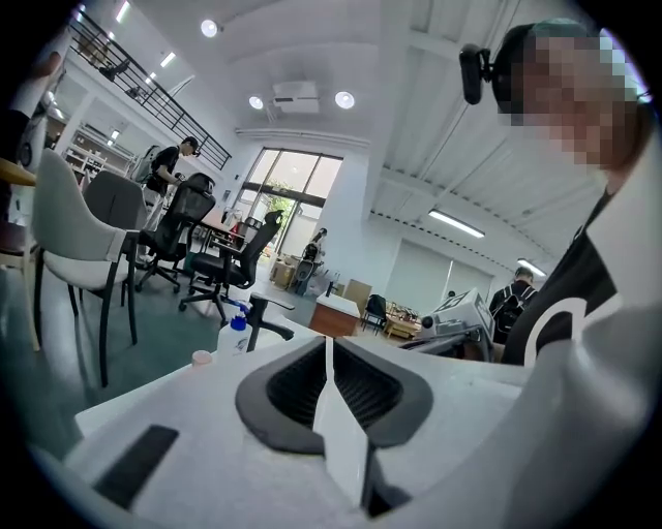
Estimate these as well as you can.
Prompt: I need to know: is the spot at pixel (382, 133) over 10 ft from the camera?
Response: No.

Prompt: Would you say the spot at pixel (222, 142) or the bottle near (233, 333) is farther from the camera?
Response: The spot at pixel (222, 142).

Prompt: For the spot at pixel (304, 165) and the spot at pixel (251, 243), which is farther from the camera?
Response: The spot at pixel (304, 165).

